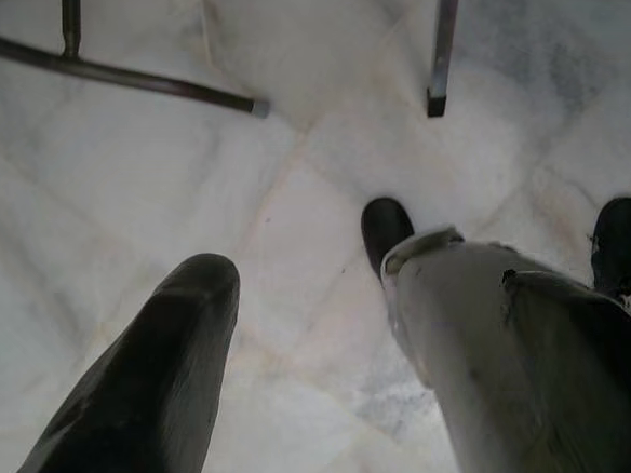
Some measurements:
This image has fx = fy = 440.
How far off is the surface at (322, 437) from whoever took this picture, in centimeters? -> 66.9 cm
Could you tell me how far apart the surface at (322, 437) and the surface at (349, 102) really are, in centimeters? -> 49.8 cm
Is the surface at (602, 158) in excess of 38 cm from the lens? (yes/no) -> yes
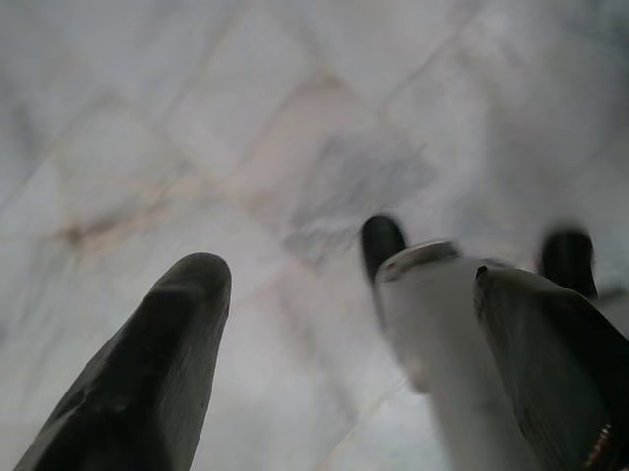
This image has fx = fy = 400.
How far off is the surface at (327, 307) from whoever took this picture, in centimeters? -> 62.8 cm
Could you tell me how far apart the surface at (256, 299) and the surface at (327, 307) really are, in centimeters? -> 11.4 cm
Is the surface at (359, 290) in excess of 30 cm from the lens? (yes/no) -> yes
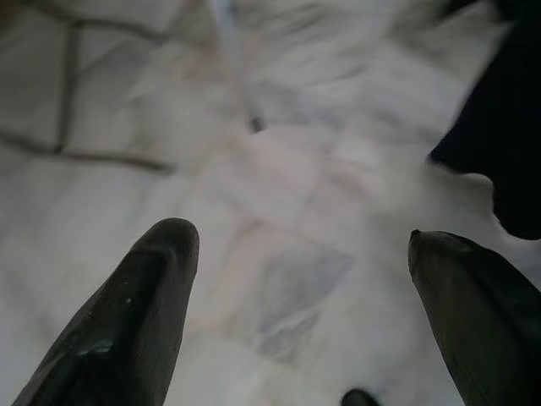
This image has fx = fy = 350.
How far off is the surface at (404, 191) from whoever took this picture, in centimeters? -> 78.8 cm
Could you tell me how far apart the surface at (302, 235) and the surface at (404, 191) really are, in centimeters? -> 26.0 cm
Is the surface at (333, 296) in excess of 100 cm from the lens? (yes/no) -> no
